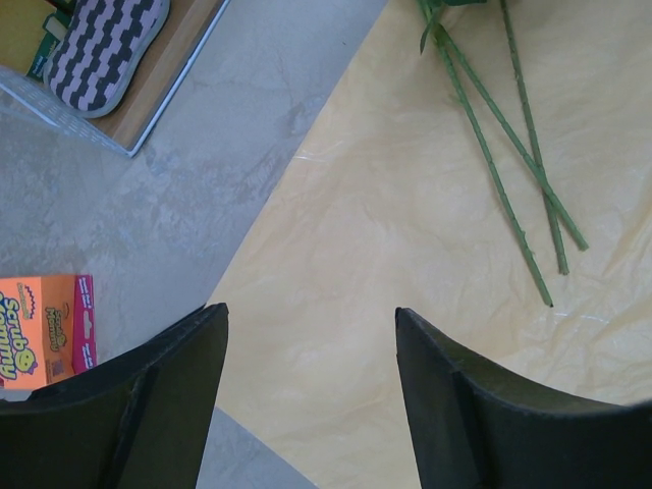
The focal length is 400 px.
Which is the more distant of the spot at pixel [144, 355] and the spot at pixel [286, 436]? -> That's the spot at pixel [286, 436].
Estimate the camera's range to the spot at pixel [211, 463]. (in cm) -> About 36.8cm.
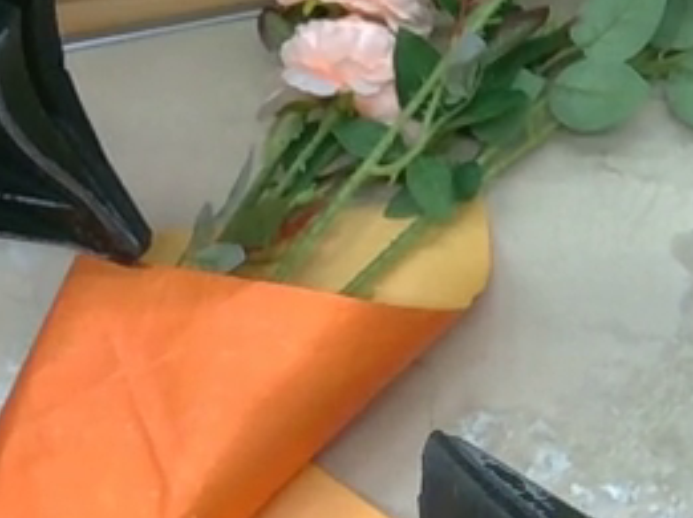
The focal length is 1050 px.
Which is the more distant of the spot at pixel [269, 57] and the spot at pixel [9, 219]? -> That's the spot at pixel [269, 57].
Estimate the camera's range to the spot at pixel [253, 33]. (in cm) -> About 54.7cm.
